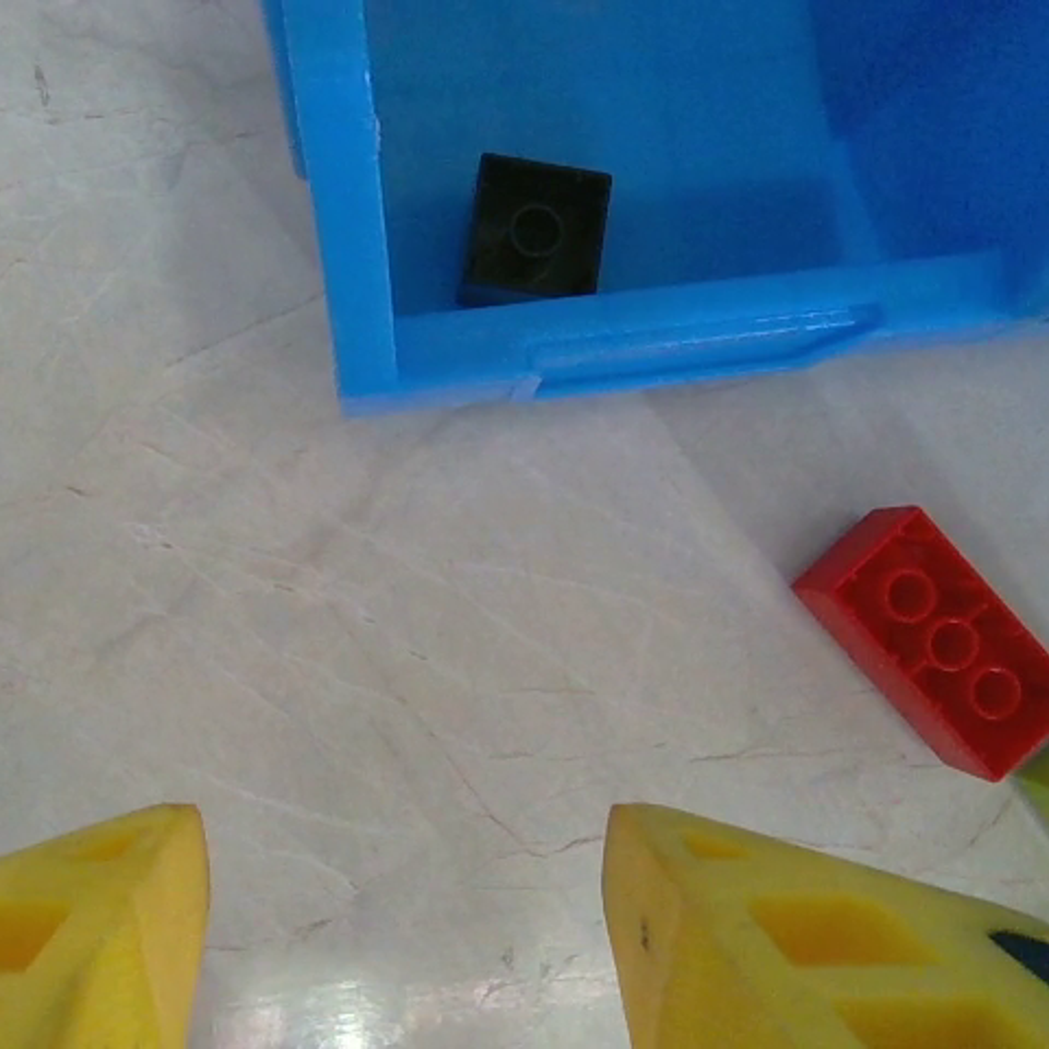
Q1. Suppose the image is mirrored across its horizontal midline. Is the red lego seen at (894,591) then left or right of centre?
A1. Right.

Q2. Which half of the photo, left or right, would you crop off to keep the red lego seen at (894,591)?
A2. Left.

